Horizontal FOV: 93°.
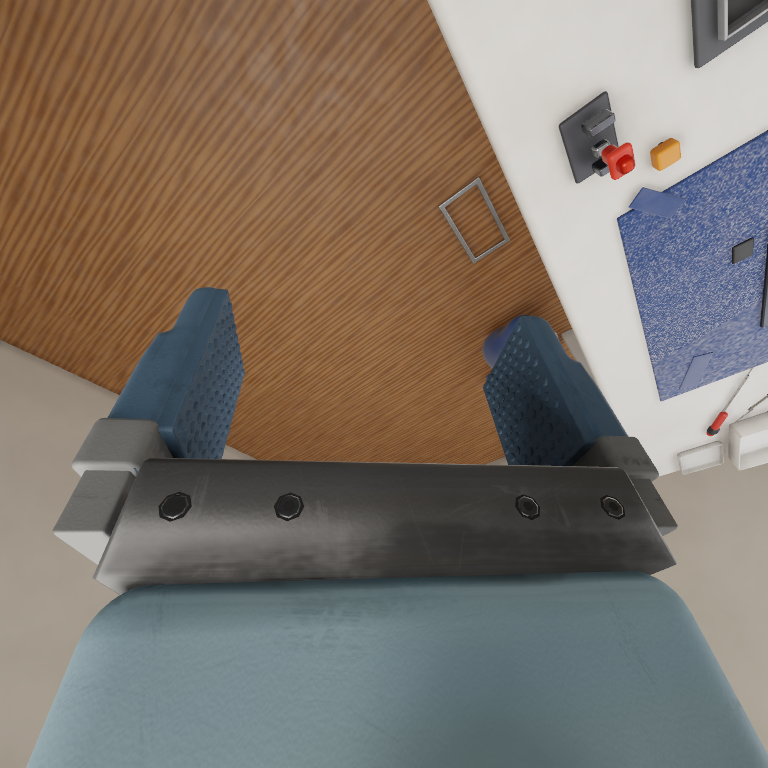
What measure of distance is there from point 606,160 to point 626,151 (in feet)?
0.095

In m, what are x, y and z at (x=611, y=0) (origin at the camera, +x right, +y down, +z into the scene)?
(0.245, -0.413, 0.388)

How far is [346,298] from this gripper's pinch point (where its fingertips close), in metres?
1.441

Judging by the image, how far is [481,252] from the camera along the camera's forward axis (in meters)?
1.403

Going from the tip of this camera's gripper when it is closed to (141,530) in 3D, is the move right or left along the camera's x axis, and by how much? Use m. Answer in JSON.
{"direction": "left", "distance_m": 0.034}

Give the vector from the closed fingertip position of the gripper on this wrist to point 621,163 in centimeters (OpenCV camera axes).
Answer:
(27.5, -23.8, 28.2)

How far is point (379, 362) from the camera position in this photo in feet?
5.956

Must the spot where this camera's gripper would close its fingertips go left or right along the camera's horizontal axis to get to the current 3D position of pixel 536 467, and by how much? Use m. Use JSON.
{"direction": "right", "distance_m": 0.034}

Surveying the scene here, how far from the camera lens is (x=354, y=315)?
158.9 centimetres

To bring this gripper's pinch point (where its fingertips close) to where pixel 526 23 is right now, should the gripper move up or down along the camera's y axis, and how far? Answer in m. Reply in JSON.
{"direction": "up", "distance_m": 0.383}

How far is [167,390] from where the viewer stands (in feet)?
0.263

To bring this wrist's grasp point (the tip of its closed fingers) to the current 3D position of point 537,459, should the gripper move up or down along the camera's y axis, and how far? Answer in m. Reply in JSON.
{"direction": "down", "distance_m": 0.037}

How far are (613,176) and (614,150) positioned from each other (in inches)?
1.10

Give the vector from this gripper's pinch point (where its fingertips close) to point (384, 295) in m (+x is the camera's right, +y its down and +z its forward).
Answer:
(0.005, -0.359, 1.391)

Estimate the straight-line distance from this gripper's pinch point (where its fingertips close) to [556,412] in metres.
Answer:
0.063

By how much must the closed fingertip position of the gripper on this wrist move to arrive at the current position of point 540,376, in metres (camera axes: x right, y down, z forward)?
(0.051, 0.012, -0.020)

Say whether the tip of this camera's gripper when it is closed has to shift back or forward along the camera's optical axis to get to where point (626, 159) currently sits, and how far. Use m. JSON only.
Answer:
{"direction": "forward", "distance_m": 0.279}

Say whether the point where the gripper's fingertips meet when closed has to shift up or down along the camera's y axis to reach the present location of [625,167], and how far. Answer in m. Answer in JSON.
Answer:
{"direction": "up", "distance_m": 0.234}

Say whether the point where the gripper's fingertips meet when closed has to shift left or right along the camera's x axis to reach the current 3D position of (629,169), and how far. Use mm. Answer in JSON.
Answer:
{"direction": "right", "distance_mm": 285}

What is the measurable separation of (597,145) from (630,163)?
6.9 centimetres
